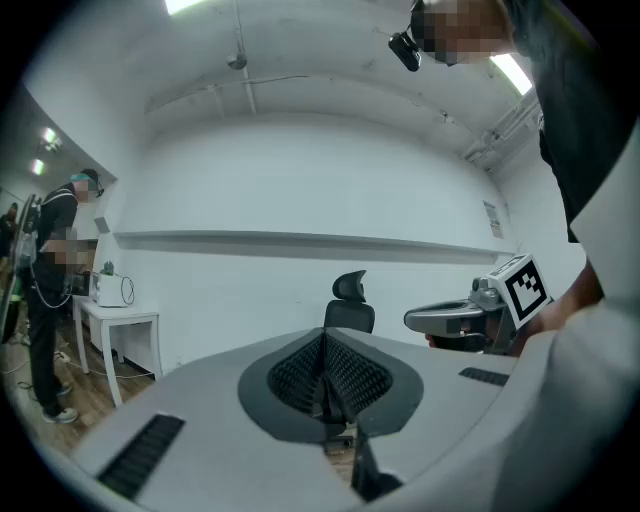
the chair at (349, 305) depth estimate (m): 0.836
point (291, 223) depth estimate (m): 1.040
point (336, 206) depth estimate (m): 1.115
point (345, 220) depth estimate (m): 1.095
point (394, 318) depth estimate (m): 1.132
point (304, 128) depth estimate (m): 1.303
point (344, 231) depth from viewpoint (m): 1.072
